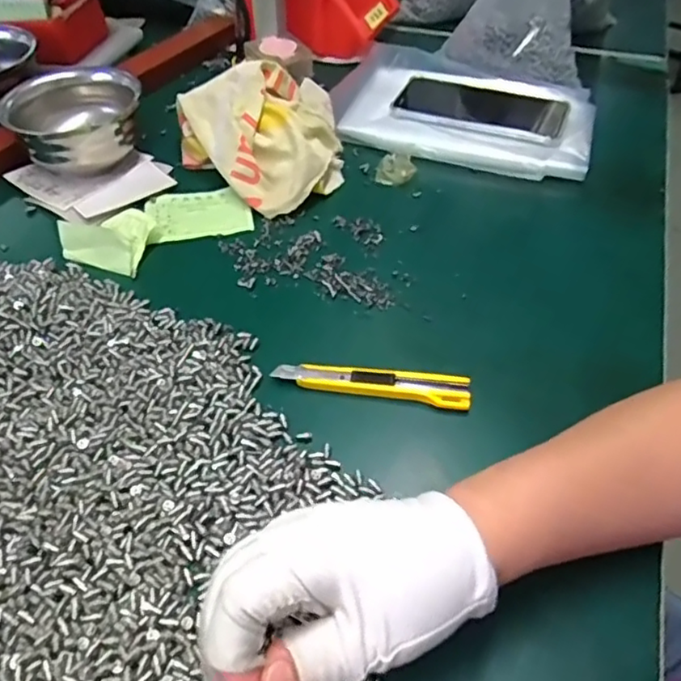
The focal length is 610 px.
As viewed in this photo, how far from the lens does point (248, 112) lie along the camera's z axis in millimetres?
547

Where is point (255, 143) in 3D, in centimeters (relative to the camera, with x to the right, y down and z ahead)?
(-7.7, -17.7, 53.7)

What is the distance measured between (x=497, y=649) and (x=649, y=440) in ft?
0.417

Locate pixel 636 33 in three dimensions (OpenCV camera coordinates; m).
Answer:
(0.379, -0.394, 0.779)

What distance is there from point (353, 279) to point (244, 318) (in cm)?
9.1

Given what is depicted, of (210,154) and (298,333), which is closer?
(298,333)

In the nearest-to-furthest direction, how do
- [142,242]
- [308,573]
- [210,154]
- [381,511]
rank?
[308,573] < [381,511] < [142,242] < [210,154]

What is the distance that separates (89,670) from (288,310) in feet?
0.849

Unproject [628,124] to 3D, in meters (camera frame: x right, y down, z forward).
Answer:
(0.288, -0.217, 0.610)

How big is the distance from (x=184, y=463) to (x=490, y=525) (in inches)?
7.45

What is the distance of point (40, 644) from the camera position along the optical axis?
0.976ft

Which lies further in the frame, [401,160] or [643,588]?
[401,160]

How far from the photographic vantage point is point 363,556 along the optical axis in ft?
0.790

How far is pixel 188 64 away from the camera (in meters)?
0.707

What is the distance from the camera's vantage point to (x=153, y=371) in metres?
0.410

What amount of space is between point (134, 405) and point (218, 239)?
0.580ft

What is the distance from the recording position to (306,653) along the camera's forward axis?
229 millimetres

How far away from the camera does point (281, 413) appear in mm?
394

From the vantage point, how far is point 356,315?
1.487 feet

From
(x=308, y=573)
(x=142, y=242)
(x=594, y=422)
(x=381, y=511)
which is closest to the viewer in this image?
(x=308, y=573)

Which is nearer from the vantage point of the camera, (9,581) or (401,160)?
(9,581)

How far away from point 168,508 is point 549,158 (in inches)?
17.65

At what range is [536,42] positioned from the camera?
621 mm
